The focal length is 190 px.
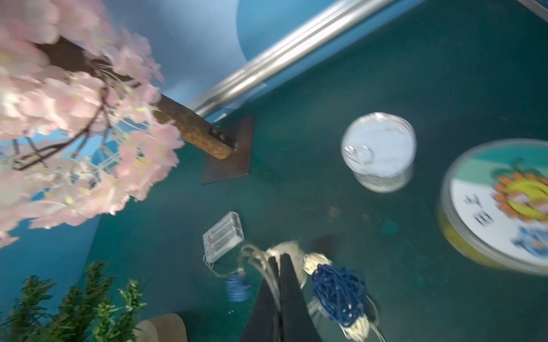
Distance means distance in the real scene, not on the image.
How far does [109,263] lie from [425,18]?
2.942 ft

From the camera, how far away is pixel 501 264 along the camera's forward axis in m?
0.140

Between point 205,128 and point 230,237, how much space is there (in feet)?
0.655

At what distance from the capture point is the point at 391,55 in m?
0.320

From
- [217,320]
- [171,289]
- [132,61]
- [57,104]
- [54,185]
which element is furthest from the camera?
[171,289]

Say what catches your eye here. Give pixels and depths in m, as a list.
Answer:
- battery box (222, 237): 0.358 m

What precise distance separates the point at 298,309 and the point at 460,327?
227 mm

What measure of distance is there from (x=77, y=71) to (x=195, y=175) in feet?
1.019

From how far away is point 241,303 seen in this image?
0.983ft

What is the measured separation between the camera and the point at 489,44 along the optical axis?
9.91 inches

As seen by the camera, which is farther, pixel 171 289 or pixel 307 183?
pixel 171 289

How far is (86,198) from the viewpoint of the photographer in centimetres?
15.8

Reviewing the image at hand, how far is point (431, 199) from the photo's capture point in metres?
0.225

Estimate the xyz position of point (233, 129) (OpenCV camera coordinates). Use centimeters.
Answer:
(-9.9, -7.6, 47.1)

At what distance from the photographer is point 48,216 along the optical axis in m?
0.151

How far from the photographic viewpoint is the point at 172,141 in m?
0.200

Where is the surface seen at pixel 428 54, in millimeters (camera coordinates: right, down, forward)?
(234, -151, 288)

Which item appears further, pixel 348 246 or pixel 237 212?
pixel 237 212
